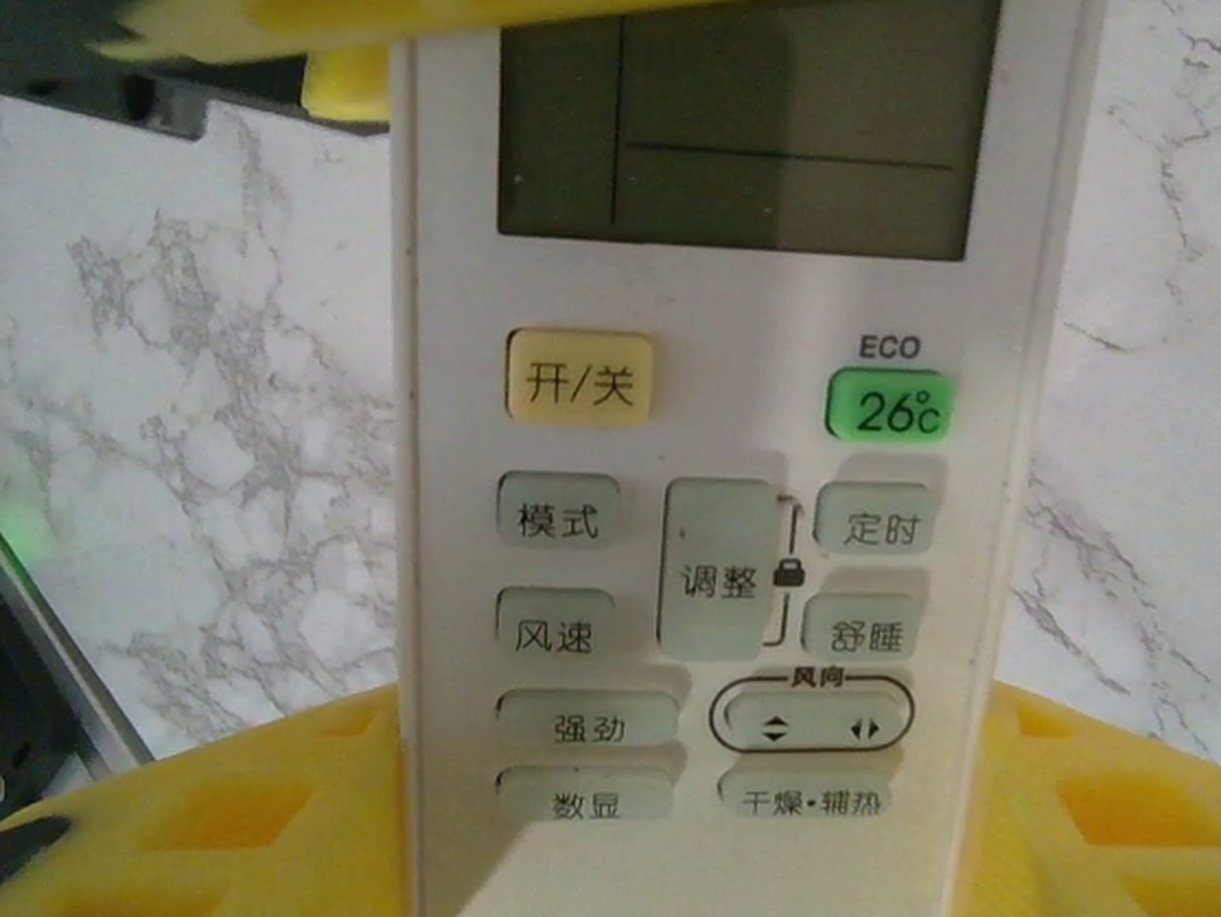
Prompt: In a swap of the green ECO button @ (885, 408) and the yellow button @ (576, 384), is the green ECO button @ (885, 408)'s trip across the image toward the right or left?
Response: left

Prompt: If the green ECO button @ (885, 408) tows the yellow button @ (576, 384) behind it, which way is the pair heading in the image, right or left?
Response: right

